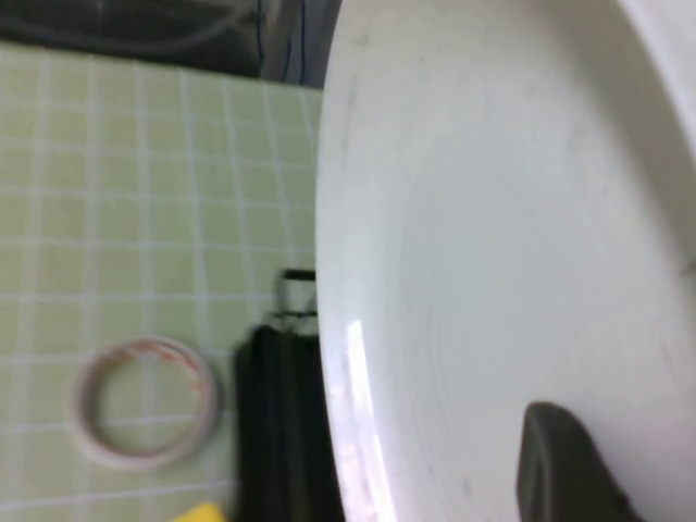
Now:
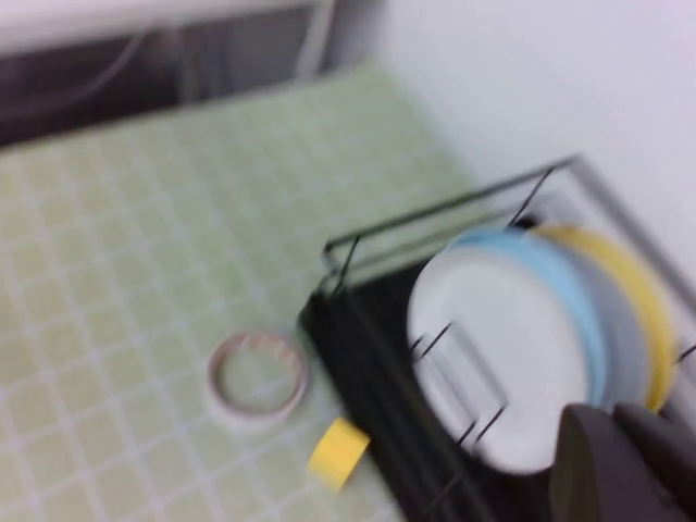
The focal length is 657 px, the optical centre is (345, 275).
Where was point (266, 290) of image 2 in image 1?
[214, 301]
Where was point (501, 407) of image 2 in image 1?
out of view
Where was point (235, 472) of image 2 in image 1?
[58, 514]
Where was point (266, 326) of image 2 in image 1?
[193, 344]
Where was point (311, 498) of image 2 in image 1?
out of view
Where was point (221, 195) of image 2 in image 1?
[216, 172]
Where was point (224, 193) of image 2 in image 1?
[221, 171]
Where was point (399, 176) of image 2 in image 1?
hidden
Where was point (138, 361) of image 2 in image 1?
[13, 325]
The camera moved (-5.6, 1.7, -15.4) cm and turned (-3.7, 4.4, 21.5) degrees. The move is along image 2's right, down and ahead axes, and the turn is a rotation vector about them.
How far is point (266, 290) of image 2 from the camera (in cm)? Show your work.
In image 1: (214, 301)
Lens distortion: small
Corrected for the turn = (214, 301) rotated by (3.7, -4.4, -21.5) degrees = (173, 316)
Shift in x = 173 − 266 = -93 px
Pixels from centre = 173 − 345 = -172 px
Depth = (focal length × move right − pixels from centre × move ahead) ÷ shift = (657 × (-5.6) − (-172) × (-15.4)) ÷ (-93) = (-3679.2 − 2648.8) ÷ (-93) = -6328 ÷ (-93) = 68.0 cm
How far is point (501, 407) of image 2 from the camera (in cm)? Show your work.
In image 1: out of view, so can't triangulate
Depth ≈ 57.2 cm
